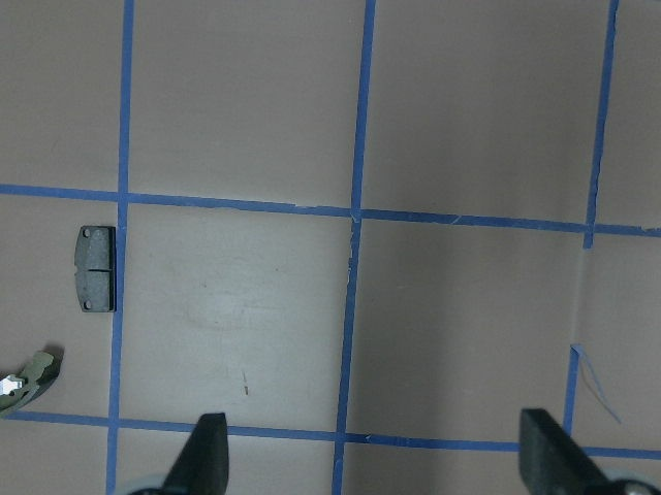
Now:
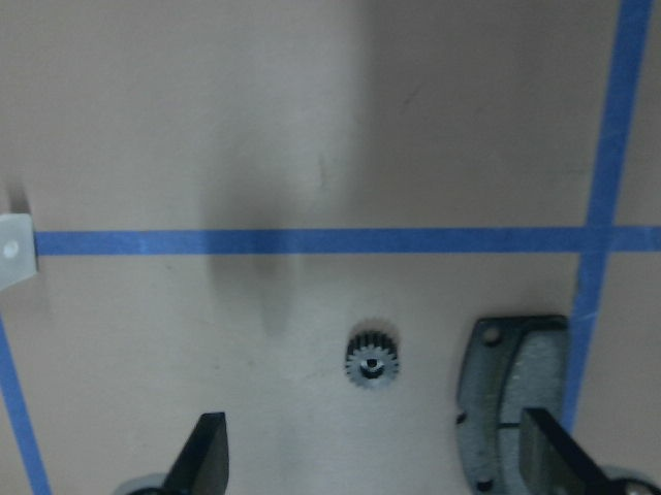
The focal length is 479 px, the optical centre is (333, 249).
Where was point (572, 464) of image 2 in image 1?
on the gripper
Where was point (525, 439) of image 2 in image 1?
on the gripper
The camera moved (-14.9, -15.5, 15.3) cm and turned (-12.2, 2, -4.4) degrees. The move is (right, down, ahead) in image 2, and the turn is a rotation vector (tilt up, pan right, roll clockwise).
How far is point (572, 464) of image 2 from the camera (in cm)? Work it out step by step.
Match in image 1: it moves with the camera, so can't triangulate
Depth by eye: about 11.3 cm
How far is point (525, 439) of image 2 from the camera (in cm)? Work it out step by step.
Match in image 1: it moves with the camera, so can't triangulate
Depth by eye: about 14.1 cm
